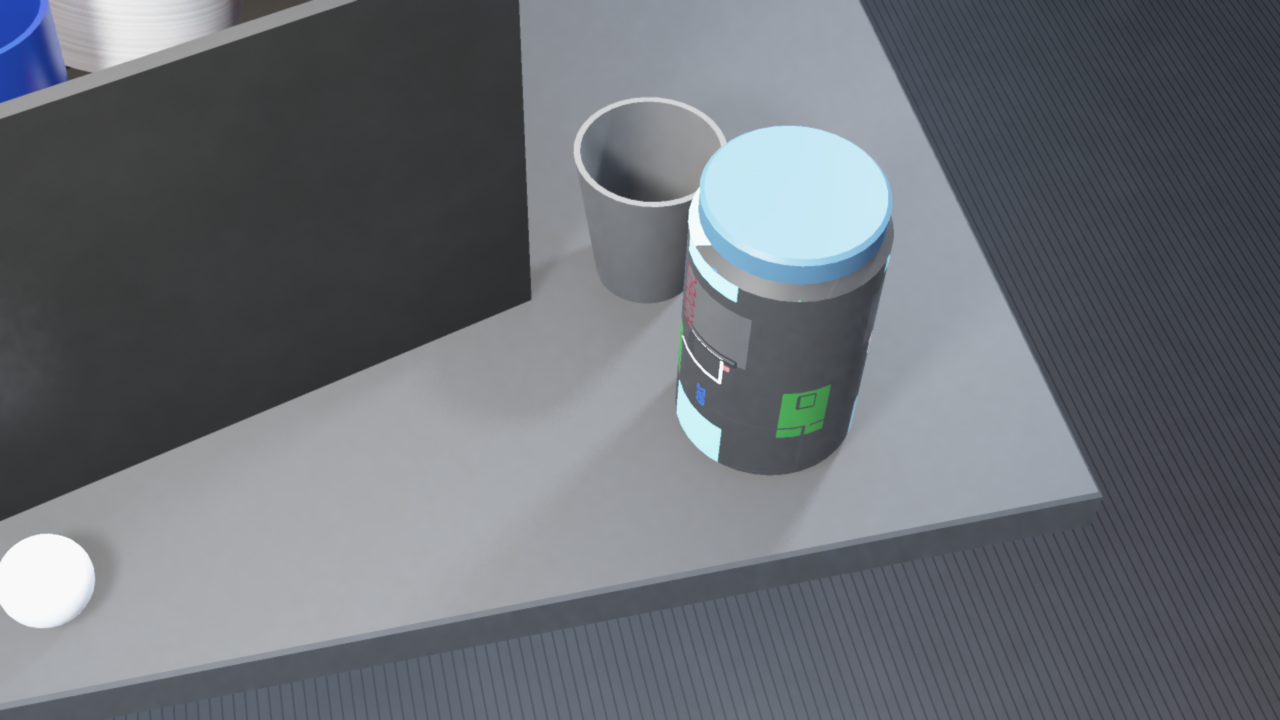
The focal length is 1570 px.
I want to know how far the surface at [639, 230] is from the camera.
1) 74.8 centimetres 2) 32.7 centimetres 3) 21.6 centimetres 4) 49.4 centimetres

1)

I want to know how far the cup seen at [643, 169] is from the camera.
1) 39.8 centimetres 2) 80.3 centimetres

2)

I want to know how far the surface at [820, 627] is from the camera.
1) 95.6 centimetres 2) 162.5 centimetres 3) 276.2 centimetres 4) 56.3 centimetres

2)

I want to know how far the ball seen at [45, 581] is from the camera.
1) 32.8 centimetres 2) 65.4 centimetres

2)

